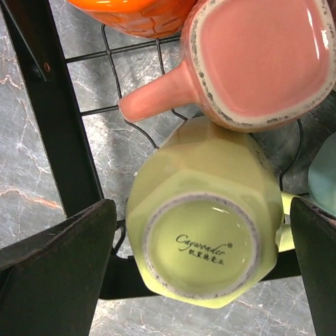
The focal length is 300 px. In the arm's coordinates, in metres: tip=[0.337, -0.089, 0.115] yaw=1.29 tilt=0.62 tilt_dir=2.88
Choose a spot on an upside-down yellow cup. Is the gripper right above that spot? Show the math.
Upside-down yellow cup: at (204, 231)
Spot straight below the gripper: (201, 206)
Error right in the image ≈ 0.002 m
Error up in the image ≈ 0.002 m
Image right, in the arm's axes = (cos(yaw), sin(yaw)) = (cos(1.29), sin(1.29)) = (0.277, 0.961)
Image up, in the arm's axes = (-sin(yaw), cos(yaw)) = (-0.961, 0.277)
Move = error right · image right + error up · image up = 0.002 · (0.277, 0.961) + 0.002 · (-0.961, 0.277) = (-0.001, 0.002) m
New position = tip + move = (0.337, -0.089) + (-0.001, 0.002) = (0.336, -0.087) m
Length of the move = √((-0.001)² + 0.002²) = 0.002 m
Lined up (within 0.02 m)? 0.002 < 0.02, so yes
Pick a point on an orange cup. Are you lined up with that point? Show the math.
Orange cup: at (134, 14)
Spot straight below the gripper: (201, 206)
Error right in the image ≈ -0.028 m
Error up in the image ≈ 0.088 m
Image right, in the arm's axes = (cos(yaw), sin(yaw)) = (cos(1.29), sin(1.29)) = (0.277, 0.961)
Image up, in the arm's axes = (-sin(yaw), cos(yaw)) = (-0.961, 0.277)
Move = error right · image right + error up · image up = -0.028 · (0.277, 0.961) + 0.088 · (-0.961, 0.277) = (-0.092, -0.003) m
New position = tip + move = (0.337, -0.089) + (-0.092, -0.003) = (0.245, -0.092) m
Length of the move = √((-0.092)² + (-0.003)²) = 0.092 m
Lined up (within 0.02 m)? 0.092 ≥ 0.02, so no
